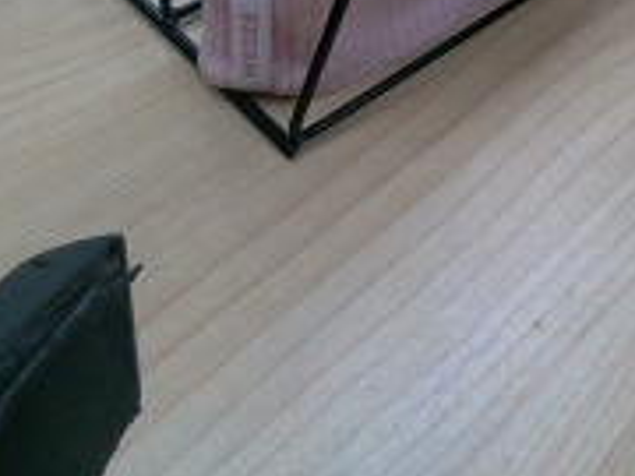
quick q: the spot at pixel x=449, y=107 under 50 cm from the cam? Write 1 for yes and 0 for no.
1
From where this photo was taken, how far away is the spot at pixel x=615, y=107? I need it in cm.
21.7 cm
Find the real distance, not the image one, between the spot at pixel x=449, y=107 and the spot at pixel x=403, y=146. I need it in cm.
2.0 cm
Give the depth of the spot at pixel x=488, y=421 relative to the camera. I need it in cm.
17.0 cm
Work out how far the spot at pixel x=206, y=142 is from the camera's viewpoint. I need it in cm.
21.4 cm
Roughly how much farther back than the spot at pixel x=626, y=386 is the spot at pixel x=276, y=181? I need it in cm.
3.5 cm
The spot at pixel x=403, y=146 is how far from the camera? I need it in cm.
21.2 cm
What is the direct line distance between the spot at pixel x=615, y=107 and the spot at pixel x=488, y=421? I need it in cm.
10.4 cm
